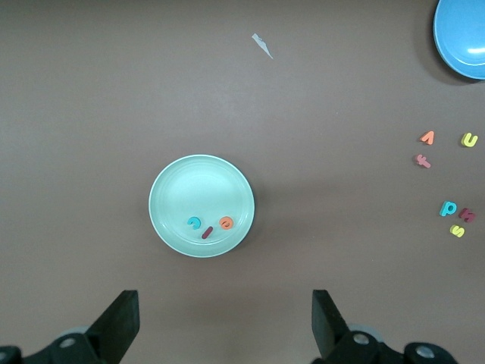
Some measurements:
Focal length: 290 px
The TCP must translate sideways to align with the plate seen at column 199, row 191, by 7.7 cm to the left.
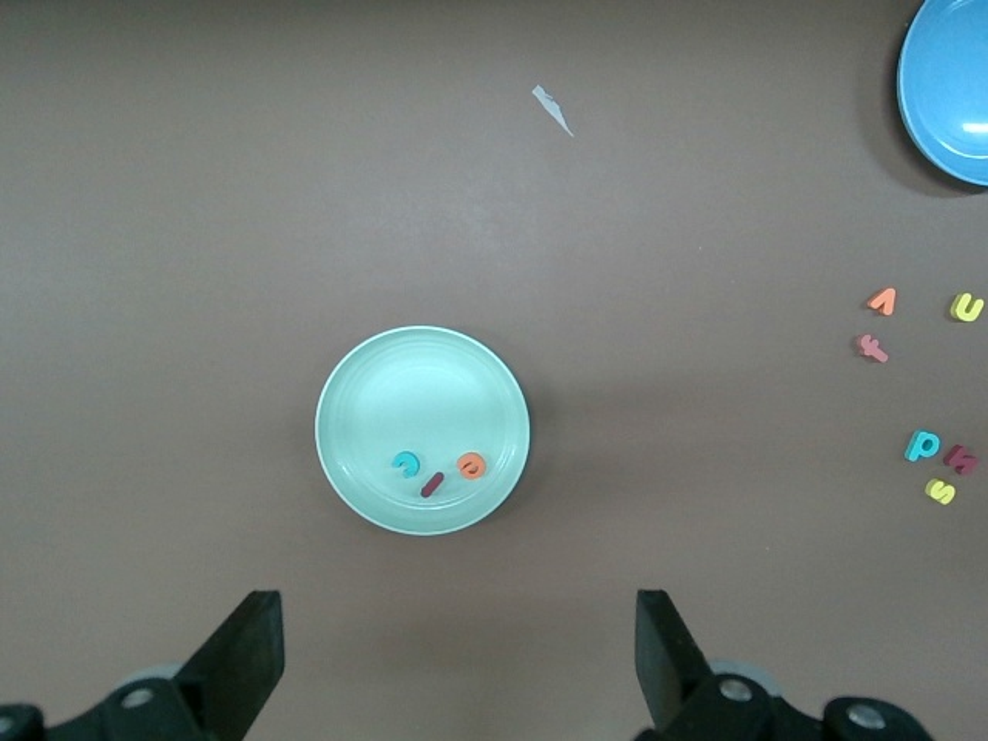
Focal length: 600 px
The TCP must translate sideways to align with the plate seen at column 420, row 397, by 6.4 cm to the left.
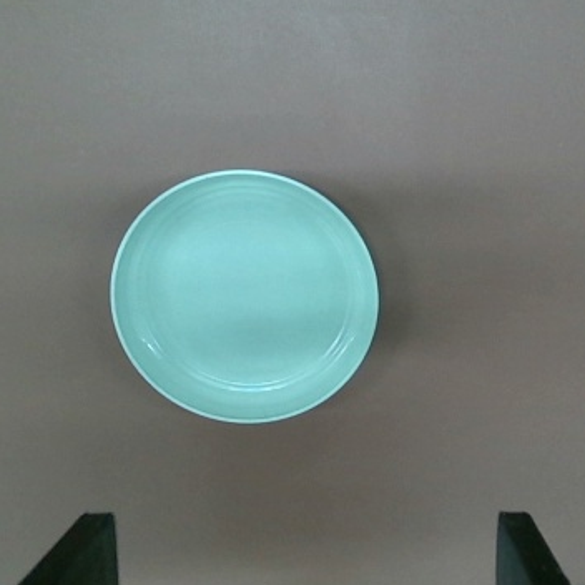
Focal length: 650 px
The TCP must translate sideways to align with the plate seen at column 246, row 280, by 6.9 cm to the left.
